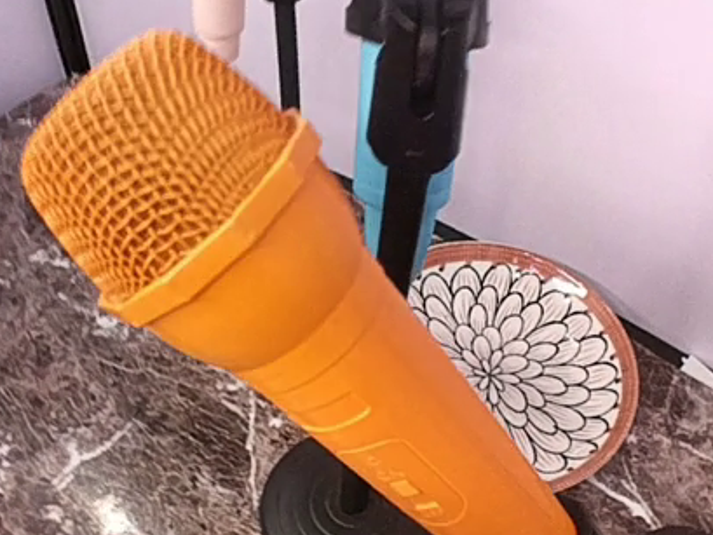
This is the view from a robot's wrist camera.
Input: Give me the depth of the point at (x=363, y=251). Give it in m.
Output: 0.108 m
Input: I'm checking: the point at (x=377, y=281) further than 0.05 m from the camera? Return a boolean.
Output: true
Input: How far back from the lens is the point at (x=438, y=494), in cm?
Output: 12.9 cm
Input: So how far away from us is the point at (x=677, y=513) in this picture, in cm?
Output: 34.9 cm
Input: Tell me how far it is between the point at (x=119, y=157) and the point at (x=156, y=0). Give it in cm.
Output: 61.1 cm
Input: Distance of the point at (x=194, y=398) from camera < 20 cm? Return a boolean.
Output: false
